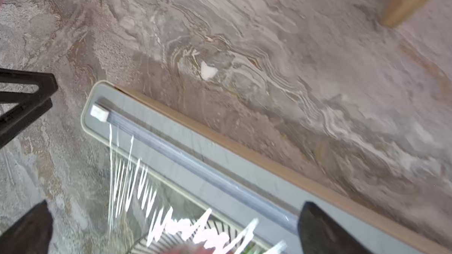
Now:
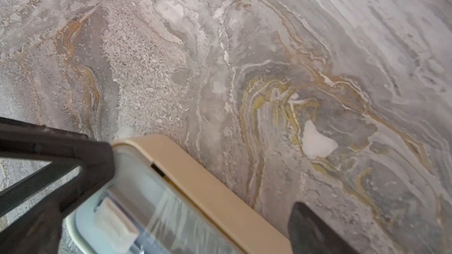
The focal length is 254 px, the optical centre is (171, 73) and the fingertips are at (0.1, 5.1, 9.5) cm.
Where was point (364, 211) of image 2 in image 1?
[234, 98]
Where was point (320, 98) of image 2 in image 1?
[206, 48]
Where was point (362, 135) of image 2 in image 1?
[228, 61]
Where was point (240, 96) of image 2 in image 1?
[168, 58]
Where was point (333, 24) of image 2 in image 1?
[208, 10]
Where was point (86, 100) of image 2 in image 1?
[88, 82]
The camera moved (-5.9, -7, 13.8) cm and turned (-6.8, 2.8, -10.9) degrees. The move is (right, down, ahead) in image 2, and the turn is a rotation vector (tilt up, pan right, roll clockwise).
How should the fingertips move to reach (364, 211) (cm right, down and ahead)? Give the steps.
In image 1: (234, 98)
Lens distortion: small
Without the rotation = (234, 98) rotated by (6.8, -2.8, 10.9) degrees = (218, 78)
Disparity in x = 218 - 364 = -146 px
Pixels from centre = 218 - 171 = 47 px
Depth = (focal length × move right - pixels from centre × move ahead) / disparity = (254 × (-5.9) - 47 × 13.8) / (-146) = (-1498.6 - 648.6) / (-146) = -2147.2 / (-146) = 14.7 cm
Right of the camera ≈ 11.2 cm
Down from the camera ≈ 7.5 cm
Offset = (right, down, depth) - fingertips = (11.2, 7.5, 14.7) - (0.1, 5.1, 9.5) = (11.1, 2.4, 5.2) cm
Would the fingertips close on that exact spot? no
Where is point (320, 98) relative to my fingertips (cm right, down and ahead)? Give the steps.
In image 1: (206, 48)
Lens distortion: small
Without the rotation = (206, 48) rotated by (6.8, -2.8, 10.9) degrees = (201, 24)
Disparity in x = 201 - 320 = -119 px
Pixels from centre = 201 - 171 = 30 px
Depth = (focal length × move right - pixels from centre × move ahead) / disparity = (254 × (-5.9) - 30 × 13.8) / (-119) = (-1498.6 - 414) / (-119) = -1912.6 / (-119) = 16.1 cm
Right of the camera = (x - centre x) × depth / focal length = (320 - 171) × 16.1 / 254 = 9.4 cm
Down from the camera = (y - centre y) × depth / focal length = (98 - 73) × 16.1 / 254 = 1.6 cm
Offset = (right, down, depth) - fingertips = (9.4, 1.6, 16.1) - (0.1, 5.1, 9.5) = (9.3, -3.5, 6.6) cm
Would the fingertips close on that exact spot? no
